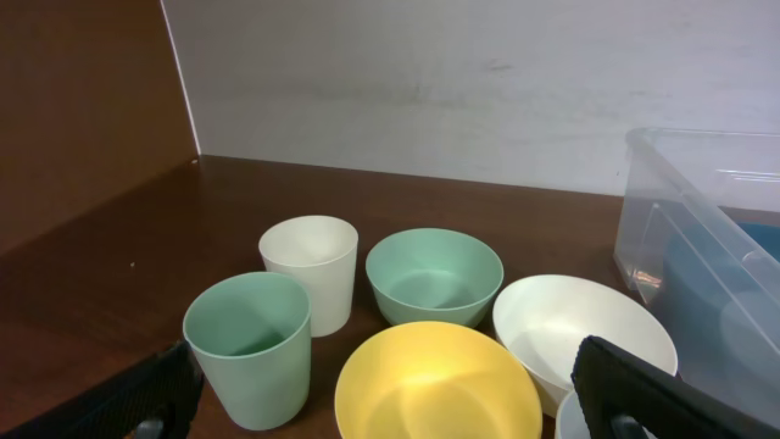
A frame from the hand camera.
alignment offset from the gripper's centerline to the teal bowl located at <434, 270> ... 4 cm to the right and 15 cm down
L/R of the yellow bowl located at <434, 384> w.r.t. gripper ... right
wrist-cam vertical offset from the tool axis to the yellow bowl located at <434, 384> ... 16 cm down
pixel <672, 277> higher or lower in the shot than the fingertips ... higher
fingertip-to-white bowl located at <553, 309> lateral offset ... 14 cm to the right
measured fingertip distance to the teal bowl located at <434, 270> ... 32 cm
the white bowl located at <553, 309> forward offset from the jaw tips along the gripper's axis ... 20 cm
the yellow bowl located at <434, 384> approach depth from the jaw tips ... 13 cm
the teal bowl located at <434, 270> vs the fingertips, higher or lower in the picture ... higher
